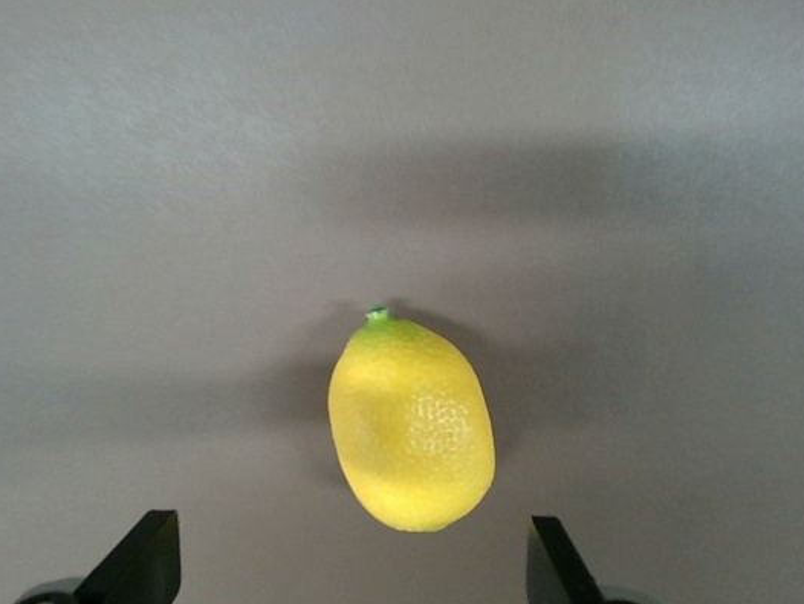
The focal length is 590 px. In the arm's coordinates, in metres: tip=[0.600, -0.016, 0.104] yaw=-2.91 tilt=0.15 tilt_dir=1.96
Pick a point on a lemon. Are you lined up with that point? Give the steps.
Lemon: at (408, 413)
Where the gripper would land: (359, 452)
Error right in the image: about 0.018 m
Error up in the image: about 0.015 m
Image right, in the arm's axes = (cos(yaw), sin(yaw)) = (cos(-2.91), sin(-2.91)) = (-0.973, -0.230)
Image up, in the arm's axes = (-sin(yaw), cos(yaw)) = (0.230, -0.973)
Move = error right * image right + error up * image up = 0.018 * (-0.973, -0.230) + 0.015 * (0.230, -0.973) = (-0.014, -0.019) m
Target = tip + move = (0.600, -0.016) + (-0.014, -0.019) = (0.586, -0.035) m
Length of the move = sqrt((-0.014)^2 + (-0.019)^2) = 0.024 m
Lined up (within 0.02 m)? 0.024 >= 0.02, so no
